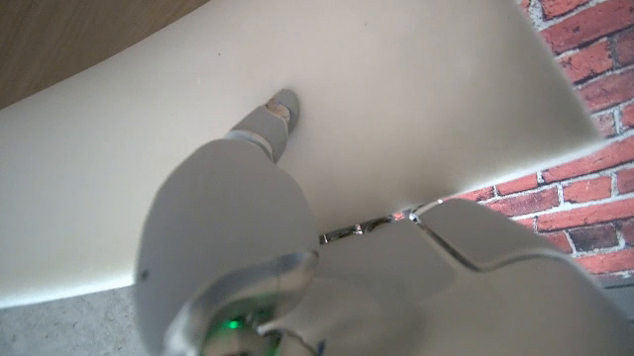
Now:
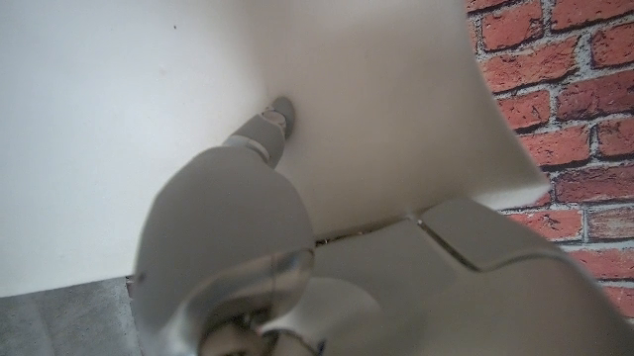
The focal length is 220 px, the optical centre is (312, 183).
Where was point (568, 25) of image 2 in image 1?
out of view
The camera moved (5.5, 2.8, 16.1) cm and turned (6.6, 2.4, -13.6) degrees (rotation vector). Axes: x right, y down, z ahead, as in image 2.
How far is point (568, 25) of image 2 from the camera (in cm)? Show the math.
In image 1: out of view, so can't triangulate
Depth ≈ 36.2 cm
